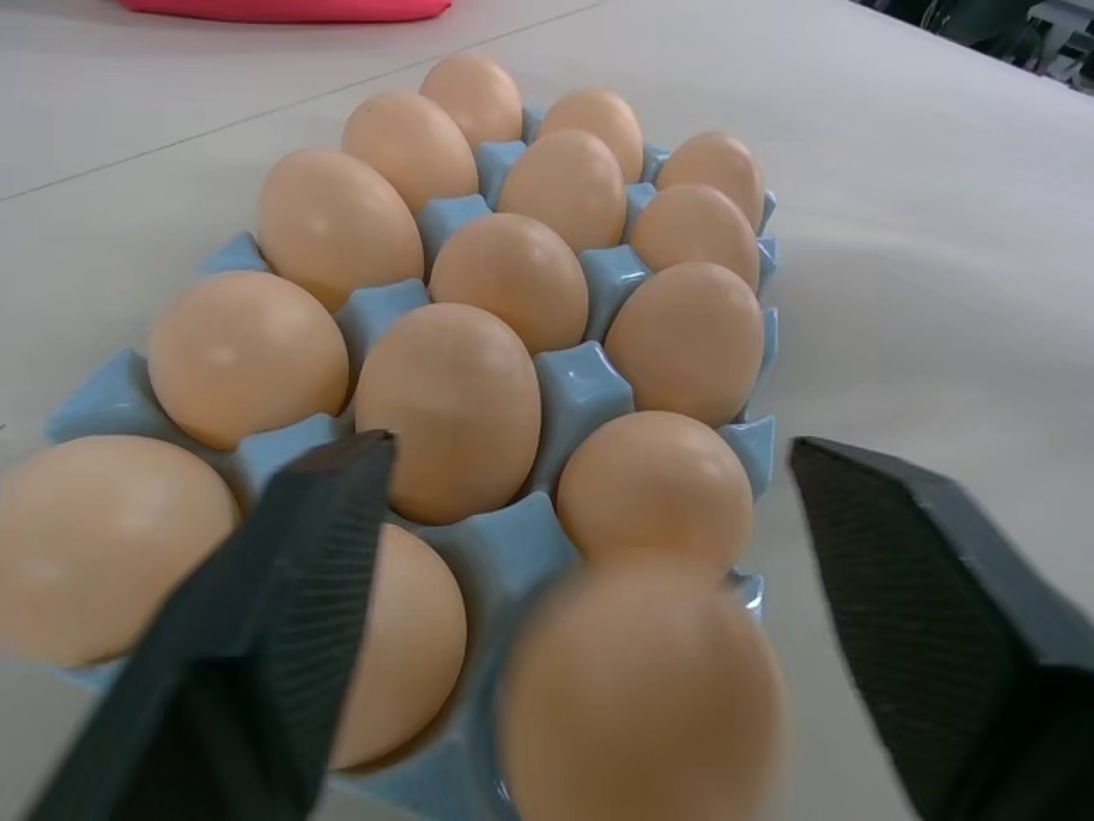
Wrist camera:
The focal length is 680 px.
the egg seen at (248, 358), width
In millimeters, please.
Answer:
36 mm
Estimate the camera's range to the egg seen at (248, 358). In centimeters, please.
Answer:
12.5 cm
